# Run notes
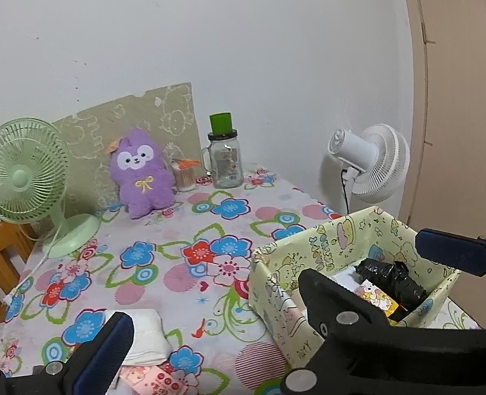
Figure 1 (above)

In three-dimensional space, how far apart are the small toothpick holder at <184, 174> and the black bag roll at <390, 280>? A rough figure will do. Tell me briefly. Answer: Close to 53 cm.
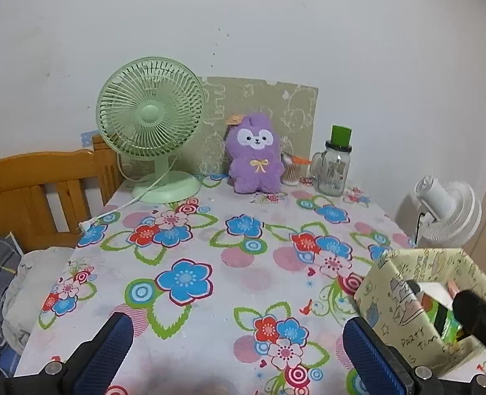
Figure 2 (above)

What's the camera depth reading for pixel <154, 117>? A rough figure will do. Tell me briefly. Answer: Somewhere near 44 cm.
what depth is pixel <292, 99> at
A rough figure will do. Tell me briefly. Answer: 68 cm from the camera.
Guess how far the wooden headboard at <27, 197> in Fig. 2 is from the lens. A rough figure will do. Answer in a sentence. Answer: I'd say 63 cm.
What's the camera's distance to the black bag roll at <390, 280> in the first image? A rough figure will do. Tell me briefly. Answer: 26 cm, roughly.
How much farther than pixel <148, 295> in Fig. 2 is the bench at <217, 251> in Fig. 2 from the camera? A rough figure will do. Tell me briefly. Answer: Approximately 10 cm.
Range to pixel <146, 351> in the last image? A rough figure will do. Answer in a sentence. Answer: I'd estimate 23 cm.
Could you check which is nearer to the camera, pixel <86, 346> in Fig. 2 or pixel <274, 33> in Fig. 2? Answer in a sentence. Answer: Pixel <86, 346> in Fig. 2 sits closer.
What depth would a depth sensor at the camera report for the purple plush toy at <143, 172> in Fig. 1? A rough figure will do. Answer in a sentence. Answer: The depth is 56 cm.
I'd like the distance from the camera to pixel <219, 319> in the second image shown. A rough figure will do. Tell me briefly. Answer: About 29 cm.
